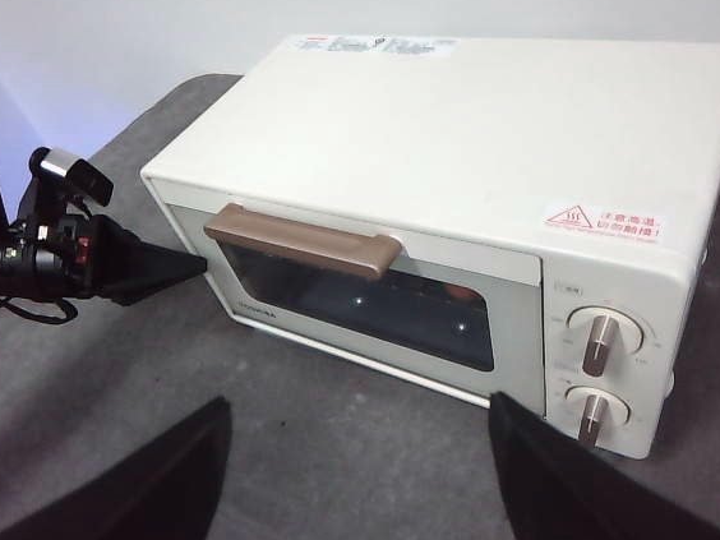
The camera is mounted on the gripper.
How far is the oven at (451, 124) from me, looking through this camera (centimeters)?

37.0 centimeters

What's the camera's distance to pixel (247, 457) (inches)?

18.5 inches

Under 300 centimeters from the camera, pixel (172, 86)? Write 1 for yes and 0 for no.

1

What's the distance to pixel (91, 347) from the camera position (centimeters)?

60.1 centimeters

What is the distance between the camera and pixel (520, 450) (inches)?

4.0 inches

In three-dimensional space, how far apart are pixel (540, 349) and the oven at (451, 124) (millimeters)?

151 millimeters

